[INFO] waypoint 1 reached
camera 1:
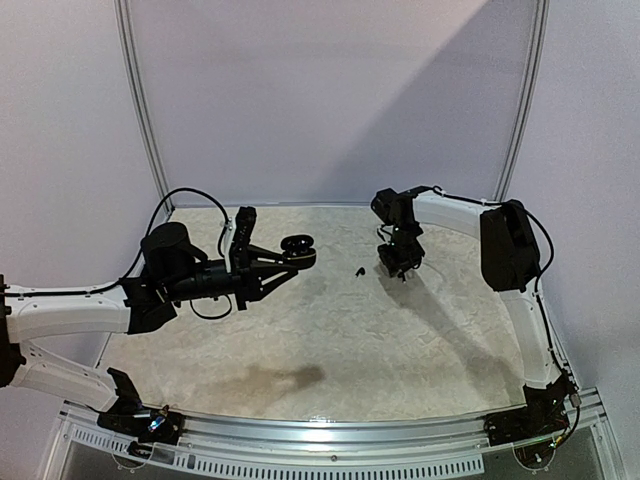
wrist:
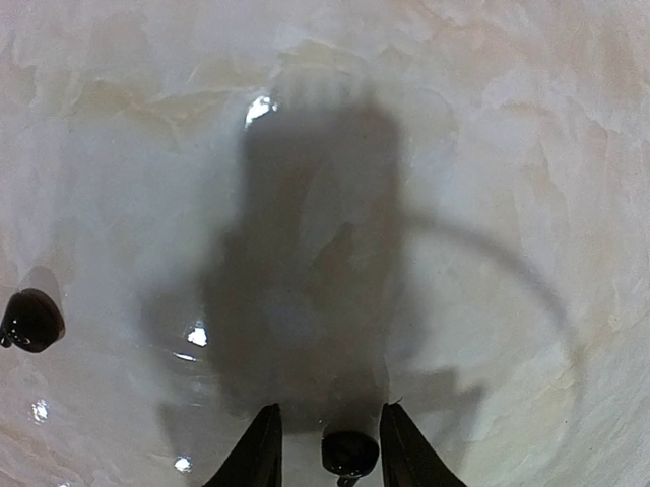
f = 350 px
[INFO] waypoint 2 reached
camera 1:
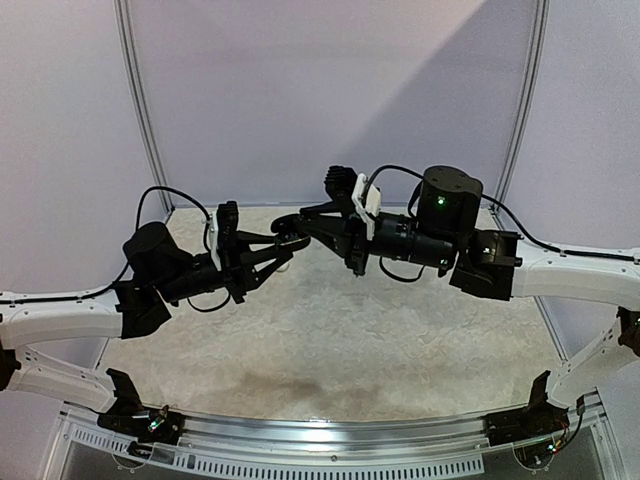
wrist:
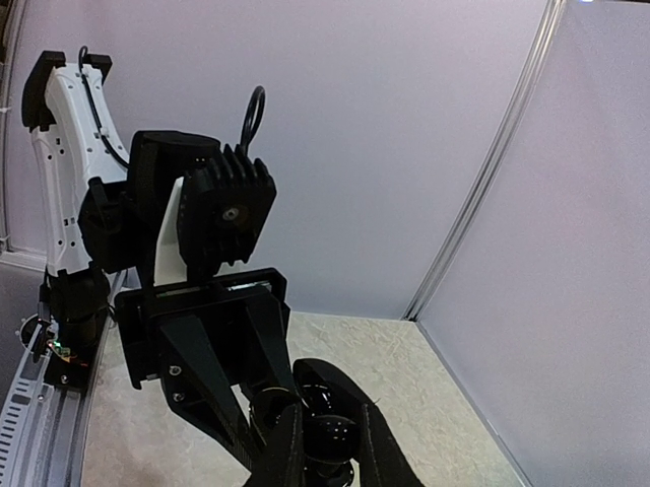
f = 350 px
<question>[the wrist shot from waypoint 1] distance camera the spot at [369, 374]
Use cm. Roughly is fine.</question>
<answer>9</answer>
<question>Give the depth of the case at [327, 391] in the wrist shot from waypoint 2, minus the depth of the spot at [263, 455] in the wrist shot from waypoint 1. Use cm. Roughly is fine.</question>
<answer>5</answer>
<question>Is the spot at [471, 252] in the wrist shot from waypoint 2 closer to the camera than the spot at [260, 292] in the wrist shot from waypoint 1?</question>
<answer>no</answer>
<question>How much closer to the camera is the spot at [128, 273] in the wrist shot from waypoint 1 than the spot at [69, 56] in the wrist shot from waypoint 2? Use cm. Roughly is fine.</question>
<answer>33</answer>
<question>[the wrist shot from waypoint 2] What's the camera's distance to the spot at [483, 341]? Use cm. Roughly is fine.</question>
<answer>70</answer>
